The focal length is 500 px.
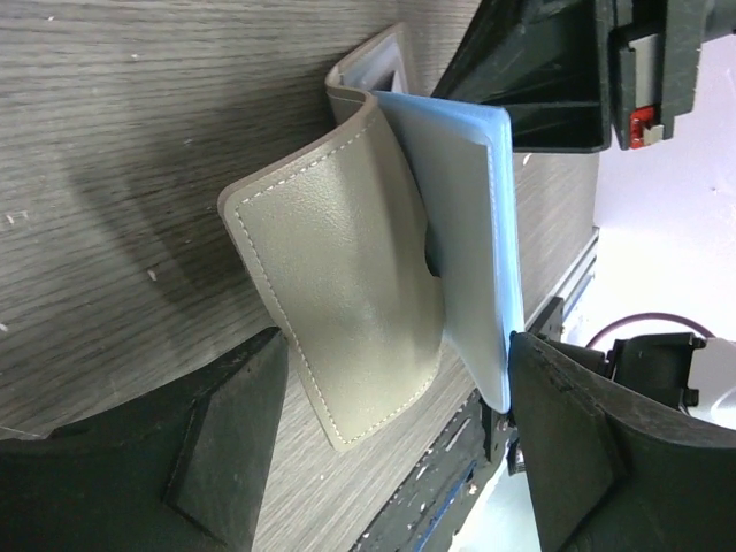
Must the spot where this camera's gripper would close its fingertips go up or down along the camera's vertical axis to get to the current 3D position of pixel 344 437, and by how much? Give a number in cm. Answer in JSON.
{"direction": "down", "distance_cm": 3.2}

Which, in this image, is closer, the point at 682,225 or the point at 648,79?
the point at 648,79

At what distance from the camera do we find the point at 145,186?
12.9cm

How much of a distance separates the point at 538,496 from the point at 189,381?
0.081 metres

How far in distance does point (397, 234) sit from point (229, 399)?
0.070m

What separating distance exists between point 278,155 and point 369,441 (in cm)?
14.9

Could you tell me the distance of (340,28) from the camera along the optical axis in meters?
0.177

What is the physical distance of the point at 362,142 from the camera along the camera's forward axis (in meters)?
0.132

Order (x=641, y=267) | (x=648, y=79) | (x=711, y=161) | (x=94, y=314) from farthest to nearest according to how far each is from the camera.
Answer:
(x=641, y=267), (x=711, y=161), (x=648, y=79), (x=94, y=314)

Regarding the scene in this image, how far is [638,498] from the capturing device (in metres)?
0.063

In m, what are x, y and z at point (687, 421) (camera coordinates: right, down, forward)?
(0.050, 0.023, 0.074)

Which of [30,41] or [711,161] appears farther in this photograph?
[711,161]

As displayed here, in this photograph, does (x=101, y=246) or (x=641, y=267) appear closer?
(x=101, y=246)

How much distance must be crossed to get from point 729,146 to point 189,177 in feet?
2.058

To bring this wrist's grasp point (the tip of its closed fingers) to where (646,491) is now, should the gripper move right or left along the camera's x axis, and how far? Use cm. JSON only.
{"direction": "right", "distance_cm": 2.7}

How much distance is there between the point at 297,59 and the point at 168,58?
47mm

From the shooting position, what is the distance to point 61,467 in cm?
5.3

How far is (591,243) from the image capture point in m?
0.637

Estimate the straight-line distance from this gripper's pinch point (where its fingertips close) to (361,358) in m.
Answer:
0.013

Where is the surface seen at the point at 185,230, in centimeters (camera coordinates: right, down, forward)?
(-5.0, -1.3, 14.1)

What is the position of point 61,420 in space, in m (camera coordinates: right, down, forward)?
(-0.072, 0.034, 0.122)

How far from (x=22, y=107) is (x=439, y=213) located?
0.102 meters

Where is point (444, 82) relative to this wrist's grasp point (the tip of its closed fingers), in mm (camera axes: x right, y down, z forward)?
(22, -95, 45)

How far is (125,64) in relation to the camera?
12.0 centimetres

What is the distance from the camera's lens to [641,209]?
0.622 meters

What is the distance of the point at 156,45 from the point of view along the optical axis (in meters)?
0.125

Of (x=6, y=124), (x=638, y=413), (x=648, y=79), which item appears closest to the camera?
(x=638, y=413)
